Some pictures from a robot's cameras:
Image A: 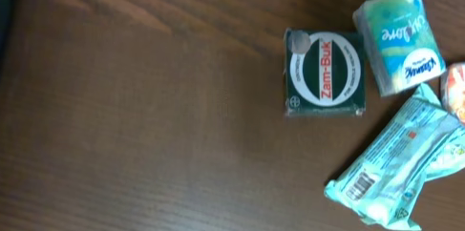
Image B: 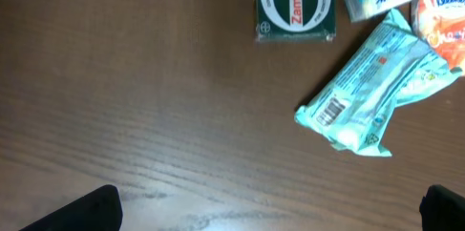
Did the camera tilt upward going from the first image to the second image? No
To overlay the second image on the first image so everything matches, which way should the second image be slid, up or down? Down
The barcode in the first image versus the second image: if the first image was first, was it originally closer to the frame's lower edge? Yes
